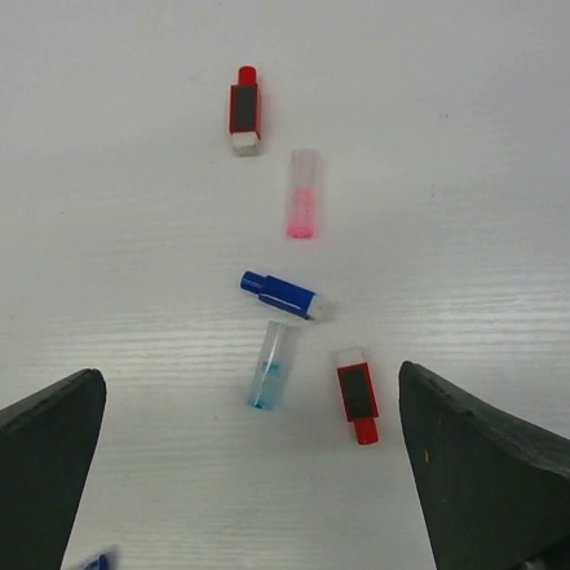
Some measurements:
Advance the TCP 4.8 in along its approach direction: would it remain short of the blue pen at pixel [274, 291]? Write 1 for yes and 0 for no.
=> 0
Is the translucent pink-tinted cap at pixel [304, 200] leftwards compared to the claw? Write 1 for yes and 0 for no.
=> 0
how far till the fingertips are even with the translucent pink-tinted cap at pixel [304, 200]
Give it in inches.
=> 4.2 in
How far is the blue pen at pixel [274, 291] laterally from where the fingertips are? Give it in inches.
=> 0.3 in right
